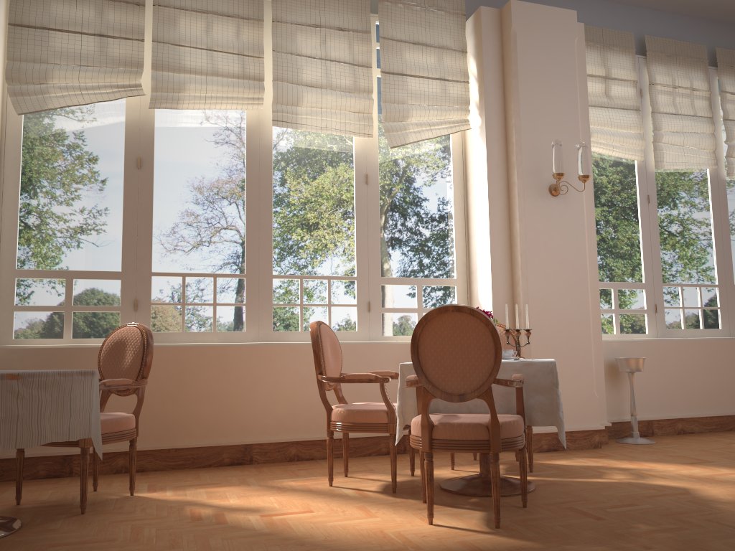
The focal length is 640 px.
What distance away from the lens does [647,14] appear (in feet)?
20.2

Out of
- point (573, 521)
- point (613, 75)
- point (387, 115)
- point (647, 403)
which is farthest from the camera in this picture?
point (613, 75)

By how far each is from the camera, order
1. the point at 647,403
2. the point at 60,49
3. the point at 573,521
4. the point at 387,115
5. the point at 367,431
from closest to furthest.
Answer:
the point at 573,521, the point at 367,431, the point at 60,49, the point at 387,115, the point at 647,403

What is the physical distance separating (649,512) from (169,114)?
3877 millimetres

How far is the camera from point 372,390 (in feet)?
15.1

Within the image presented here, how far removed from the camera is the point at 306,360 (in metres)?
4.49

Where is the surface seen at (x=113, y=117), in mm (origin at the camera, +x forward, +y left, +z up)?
(4422, 1763, 1153)

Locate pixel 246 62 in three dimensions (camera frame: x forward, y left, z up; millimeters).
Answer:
(4557, 866, 1584)

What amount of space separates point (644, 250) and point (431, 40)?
2.64 metres

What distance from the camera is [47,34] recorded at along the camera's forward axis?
13.6ft

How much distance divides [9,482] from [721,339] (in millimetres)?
5651

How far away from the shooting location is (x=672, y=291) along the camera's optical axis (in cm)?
576

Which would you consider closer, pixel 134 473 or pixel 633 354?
pixel 134 473

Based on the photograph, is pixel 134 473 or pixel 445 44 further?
pixel 445 44

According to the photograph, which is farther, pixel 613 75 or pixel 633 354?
pixel 613 75

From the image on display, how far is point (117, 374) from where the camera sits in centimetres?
355

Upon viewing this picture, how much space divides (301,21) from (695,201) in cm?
394

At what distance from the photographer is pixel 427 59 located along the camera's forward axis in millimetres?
5025

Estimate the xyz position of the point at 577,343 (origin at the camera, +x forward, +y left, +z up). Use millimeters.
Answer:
(4785, -1578, -452)

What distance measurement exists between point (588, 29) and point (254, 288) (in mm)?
3821

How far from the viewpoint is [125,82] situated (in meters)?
4.29

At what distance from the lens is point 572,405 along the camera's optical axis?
471 centimetres

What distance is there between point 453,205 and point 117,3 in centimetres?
284
